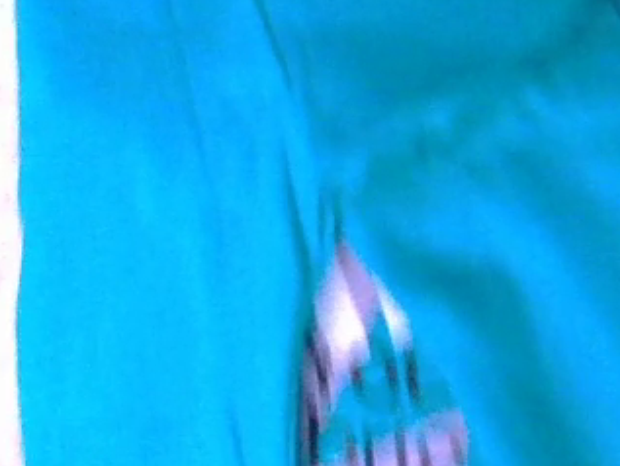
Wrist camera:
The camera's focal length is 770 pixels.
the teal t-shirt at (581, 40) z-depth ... 15.8 cm
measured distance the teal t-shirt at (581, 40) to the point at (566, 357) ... 6.7 cm
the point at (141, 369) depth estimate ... 20.1 cm
